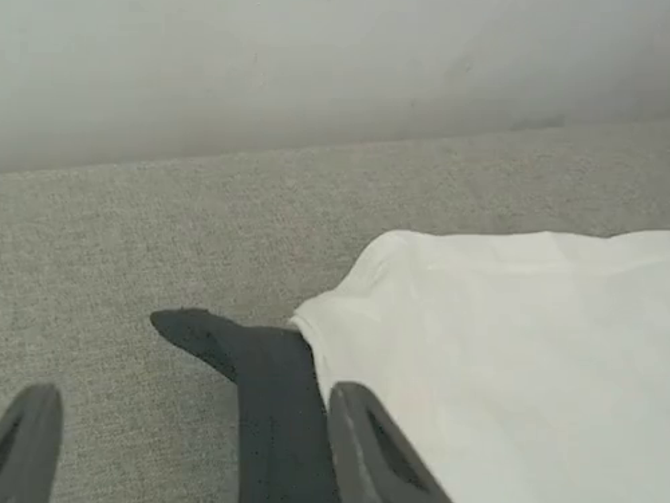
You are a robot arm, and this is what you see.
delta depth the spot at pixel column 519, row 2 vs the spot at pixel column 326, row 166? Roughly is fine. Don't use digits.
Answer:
nine centimetres
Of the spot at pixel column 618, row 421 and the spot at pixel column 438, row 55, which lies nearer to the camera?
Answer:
the spot at pixel column 618, row 421
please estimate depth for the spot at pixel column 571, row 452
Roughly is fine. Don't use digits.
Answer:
twenty-four centimetres
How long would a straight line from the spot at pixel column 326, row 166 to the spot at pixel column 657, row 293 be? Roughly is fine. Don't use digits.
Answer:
fifteen centimetres
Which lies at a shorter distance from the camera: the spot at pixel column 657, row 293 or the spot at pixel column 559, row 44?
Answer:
the spot at pixel column 657, row 293
